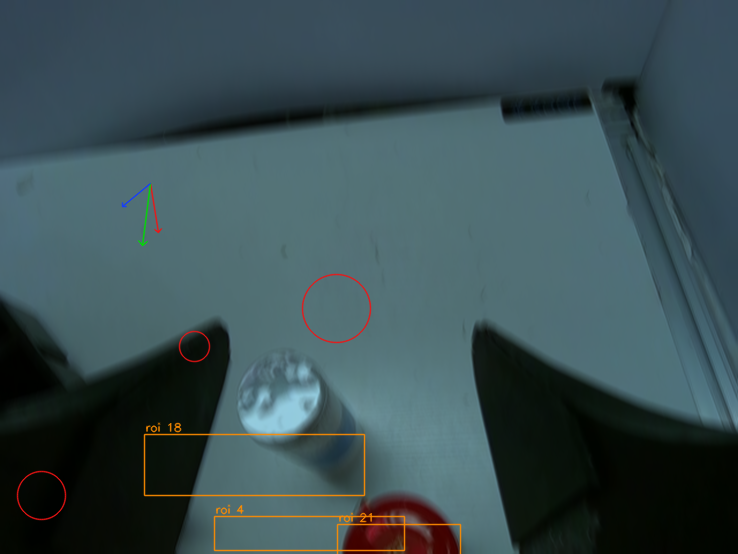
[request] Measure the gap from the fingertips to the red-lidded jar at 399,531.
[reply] 15.7 centimetres.
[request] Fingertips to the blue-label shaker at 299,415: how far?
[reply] 15.2 centimetres.
